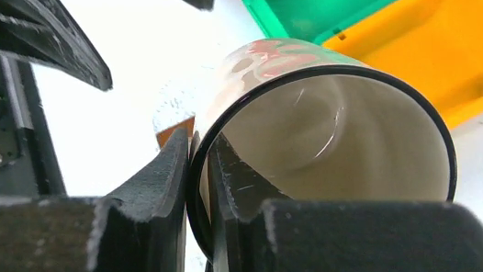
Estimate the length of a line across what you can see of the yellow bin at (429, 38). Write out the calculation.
True size ≈ 12.1 cm
Opposite edges: (397, 1), (466, 120)
Size in the image = √((466 − 397)² + (120 − 1)²) = 138 px
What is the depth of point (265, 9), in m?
0.416
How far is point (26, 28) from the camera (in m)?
0.176
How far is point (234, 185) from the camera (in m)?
0.087
